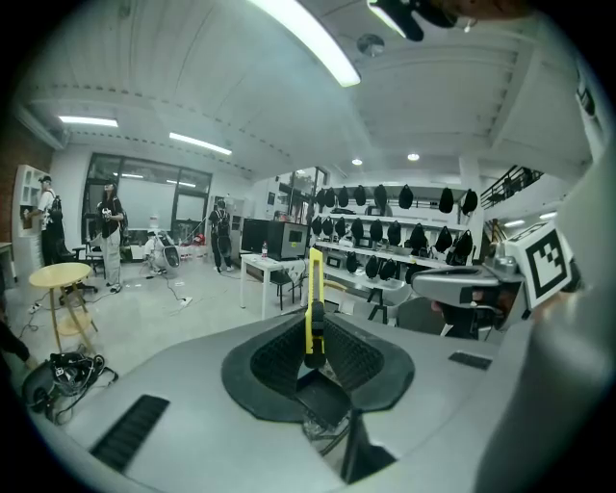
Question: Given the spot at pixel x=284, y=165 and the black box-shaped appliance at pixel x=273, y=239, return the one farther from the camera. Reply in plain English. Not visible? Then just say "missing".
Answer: The more distant is the spot at pixel x=284, y=165.

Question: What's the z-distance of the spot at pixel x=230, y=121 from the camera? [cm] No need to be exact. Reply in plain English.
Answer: Approximately 185 centimetres.

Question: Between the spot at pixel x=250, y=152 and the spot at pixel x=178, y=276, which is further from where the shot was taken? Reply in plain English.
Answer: It's the spot at pixel x=250, y=152.

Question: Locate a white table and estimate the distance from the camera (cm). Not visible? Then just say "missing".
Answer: x=266, y=266, 149 centimetres

